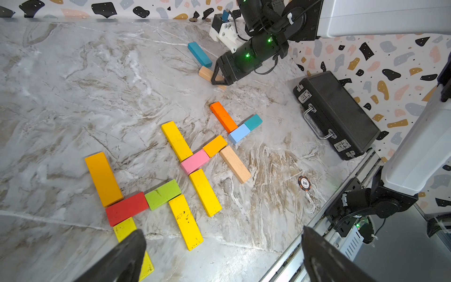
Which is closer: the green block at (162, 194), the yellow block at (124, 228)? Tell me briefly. the yellow block
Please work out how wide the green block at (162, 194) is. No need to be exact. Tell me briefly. Probably around 0.03 m.
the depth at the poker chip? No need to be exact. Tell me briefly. Close to 0.44 m.
